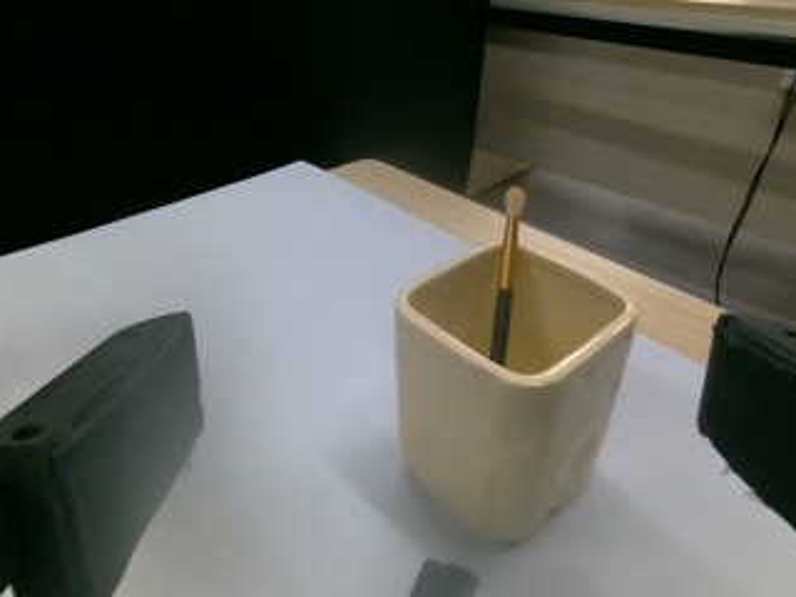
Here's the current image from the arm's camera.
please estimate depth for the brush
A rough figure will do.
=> 26 centimetres
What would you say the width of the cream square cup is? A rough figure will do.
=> 10 centimetres
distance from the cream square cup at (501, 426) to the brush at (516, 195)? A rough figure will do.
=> 11 centimetres
